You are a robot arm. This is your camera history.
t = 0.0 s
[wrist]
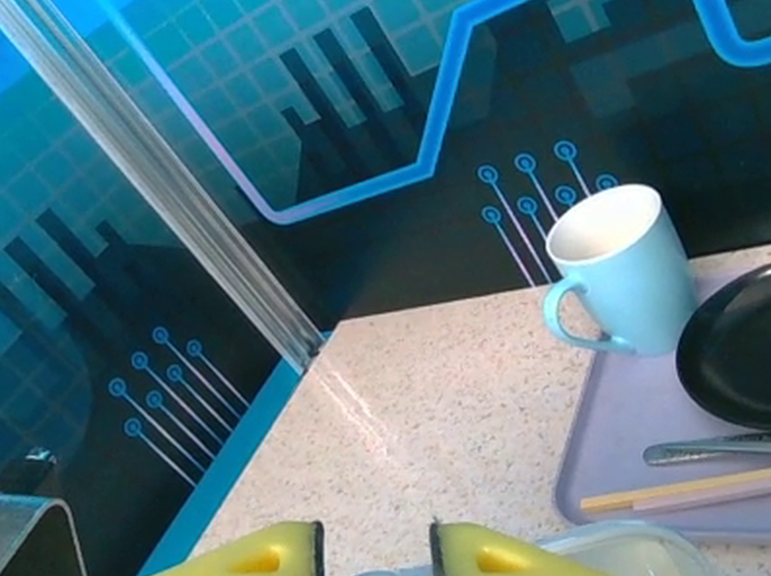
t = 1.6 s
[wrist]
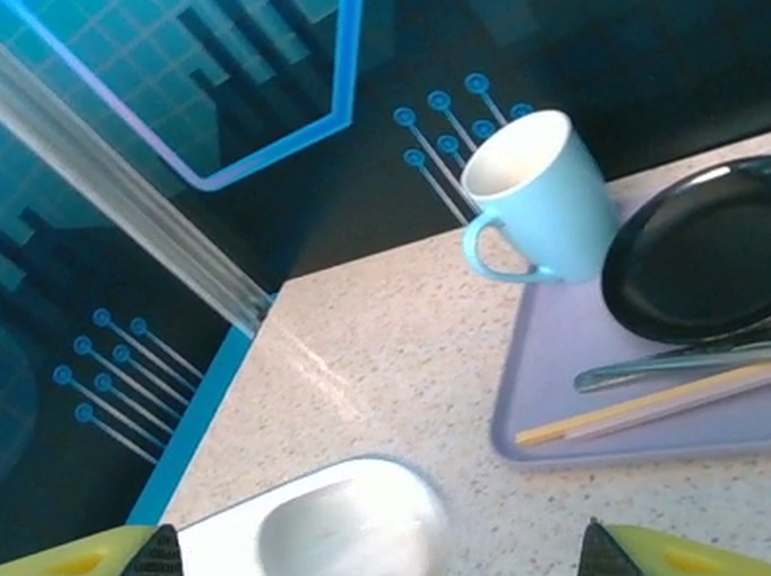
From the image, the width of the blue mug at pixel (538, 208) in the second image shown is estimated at one hundred millimetres.
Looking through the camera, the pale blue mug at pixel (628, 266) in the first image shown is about four hundred ninety-four millimetres away.
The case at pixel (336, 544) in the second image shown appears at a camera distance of one hundred seven millimetres.
